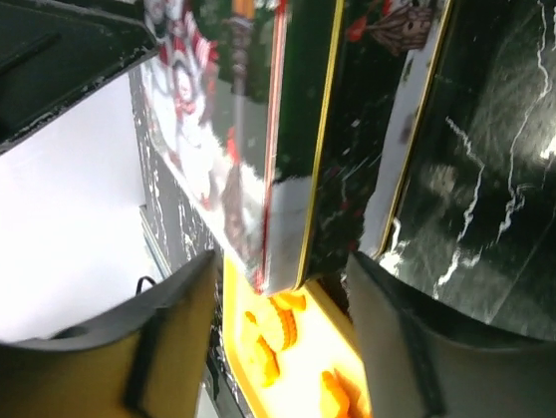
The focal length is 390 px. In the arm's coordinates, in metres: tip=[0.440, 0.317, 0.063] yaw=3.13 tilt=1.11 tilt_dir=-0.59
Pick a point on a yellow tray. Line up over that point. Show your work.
Yellow tray: pixel (285, 408)
Spot straight below the gripper: (281, 258)
Gap right in the picture ≈ -0.102 m
Gap up in the picture ≈ -0.206 m
Picture right, in the arm's axes = (cos(yaw), sin(yaw)) = (cos(3.13), sin(3.13)) = (-1.000, 0.012)
Picture up, in the arm's axes = (-sin(yaw), cos(yaw)) = (-0.012, -1.000)
Move = gap right × picture right + gap up × picture up = -0.102 × (-1.000, 0.012) + (-0.206) × (-0.012, -1.000) = (0.104, 0.205) m
Goal = tip + move = (0.440, 0.317) + (0.104, 0.205) = (0.544, 0.522) m
Distance to move = √(0.104² + 0.205²) = 0.230 m
Lined up already (within 0.02 m)? 0.230 ≥ 0.02, so no
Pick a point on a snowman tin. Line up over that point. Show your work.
Snowman tin: pixel (283, 73)
Spot straight below the gripper: (281, 258)
Gap right in the picture ≈ 0.019 m
Gap up in the picture ≈ 0.068 m
Picture right, in the arm's axes = (cos(yaw), sin(yaw)) = (cos(3.13), sin(3.13)) = (-1.000, 0.012)
Picture up, in the arm's axes = (-sin(yaw), cos(yaw)) = (-0.012, -1.000)
Move = gap right × picture right + gap up × picture up = 0.019 × (-1.000, 0.012) + 0.068 × (-0.012, -1.000) = (-0.020, -0.068) m
Goal = tip + move = (0.440, 0.317) + (-0.020, -0.068) = (0.420, 0.249) m
Distance to move = √((-0.020)² + (-0.068)²) = 0.071 m
Lined up already (within 0.02 m)? 0.071 ≥ 0.02, so no
